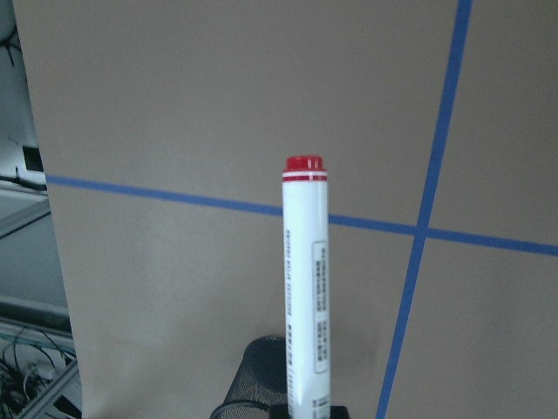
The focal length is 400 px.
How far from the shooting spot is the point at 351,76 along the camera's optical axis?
0.320m

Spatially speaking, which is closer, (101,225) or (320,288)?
(320,288)

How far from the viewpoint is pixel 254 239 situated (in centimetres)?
40.7

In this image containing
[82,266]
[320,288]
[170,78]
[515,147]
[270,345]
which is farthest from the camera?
[82,266]

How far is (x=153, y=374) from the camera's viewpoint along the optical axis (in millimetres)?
522

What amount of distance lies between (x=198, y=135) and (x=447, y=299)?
0.934 feet

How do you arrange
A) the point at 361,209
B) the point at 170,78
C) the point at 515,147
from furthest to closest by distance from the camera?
1. the point at 361,209
2. the point at 170,78
3. the point at 515,147

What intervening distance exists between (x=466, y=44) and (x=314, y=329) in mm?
260

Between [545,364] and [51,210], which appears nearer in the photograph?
[545,364]

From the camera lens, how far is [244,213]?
0.397 metres

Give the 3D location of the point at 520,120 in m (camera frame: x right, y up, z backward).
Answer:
(0.186, 0.069, -0.311)

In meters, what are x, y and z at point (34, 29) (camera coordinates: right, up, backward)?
(-0.219, 0.163, -0.361)

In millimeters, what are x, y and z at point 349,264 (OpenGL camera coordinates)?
(69, -53, -397)

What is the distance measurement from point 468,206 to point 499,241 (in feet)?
0.138

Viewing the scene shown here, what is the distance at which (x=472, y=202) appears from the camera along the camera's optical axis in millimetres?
355

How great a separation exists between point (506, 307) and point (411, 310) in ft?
0.278

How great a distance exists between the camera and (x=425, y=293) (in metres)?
0.390

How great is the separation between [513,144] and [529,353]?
0.216m

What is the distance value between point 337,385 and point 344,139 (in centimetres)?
29.1

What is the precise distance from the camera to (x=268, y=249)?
1.341 feet

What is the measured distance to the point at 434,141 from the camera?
0.333 metres

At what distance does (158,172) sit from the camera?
0.418 meters

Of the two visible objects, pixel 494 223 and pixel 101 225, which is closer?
pixel 494 223
